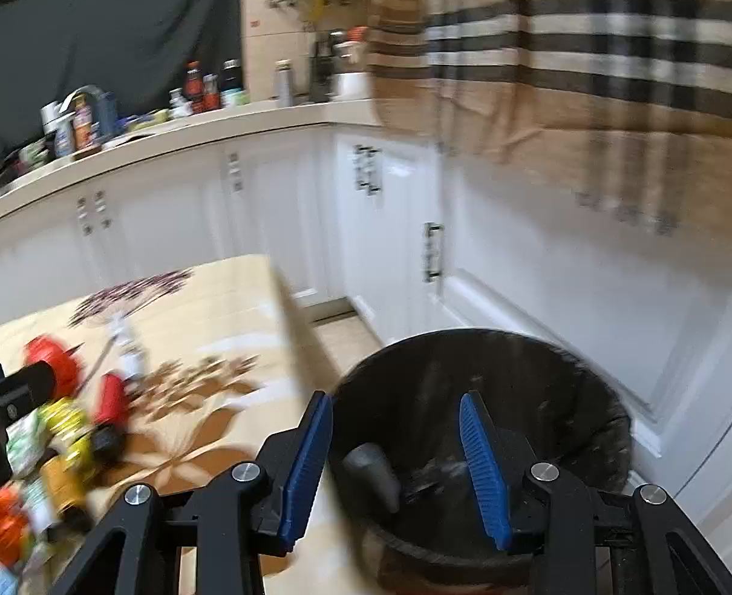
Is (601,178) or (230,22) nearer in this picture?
(601,178)

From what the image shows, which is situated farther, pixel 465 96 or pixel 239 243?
pixel 239 243

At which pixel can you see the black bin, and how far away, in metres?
(457,336), 0.406 metres

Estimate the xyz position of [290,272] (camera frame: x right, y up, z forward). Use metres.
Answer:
(-0.264, 0.086, 1.276)

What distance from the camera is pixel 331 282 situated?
1360 mm

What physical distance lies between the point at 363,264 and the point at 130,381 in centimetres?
91.1

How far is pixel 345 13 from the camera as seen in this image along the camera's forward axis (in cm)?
131.5

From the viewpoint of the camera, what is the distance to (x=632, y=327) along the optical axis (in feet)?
1.064

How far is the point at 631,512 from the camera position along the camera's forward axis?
5.6 cm

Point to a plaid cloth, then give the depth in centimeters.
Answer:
(608, 70), 22.2 centimeters

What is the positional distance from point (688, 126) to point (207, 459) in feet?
1.334

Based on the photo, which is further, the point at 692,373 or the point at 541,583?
the point at 692,373

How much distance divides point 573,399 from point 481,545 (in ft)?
0.576

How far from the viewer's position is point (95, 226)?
3.012ft

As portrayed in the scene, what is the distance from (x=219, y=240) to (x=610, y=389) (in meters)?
1.117

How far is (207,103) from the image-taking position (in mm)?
1385

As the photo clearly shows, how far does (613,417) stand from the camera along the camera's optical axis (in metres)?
0.268

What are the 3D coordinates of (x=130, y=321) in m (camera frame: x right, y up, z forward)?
(-0.248, -0.023, 0.335)

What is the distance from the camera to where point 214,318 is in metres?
0.326
